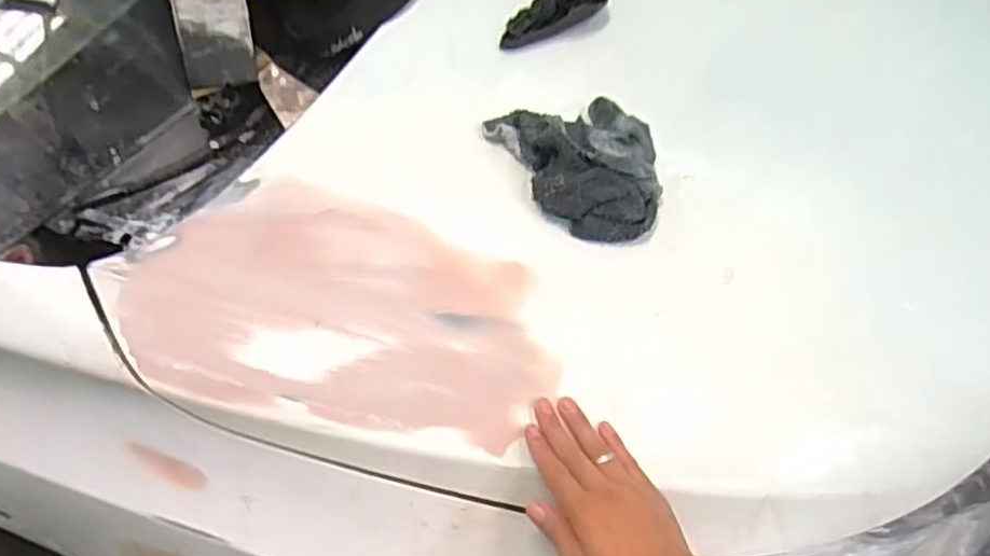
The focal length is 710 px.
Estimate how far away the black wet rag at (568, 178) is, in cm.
64.3
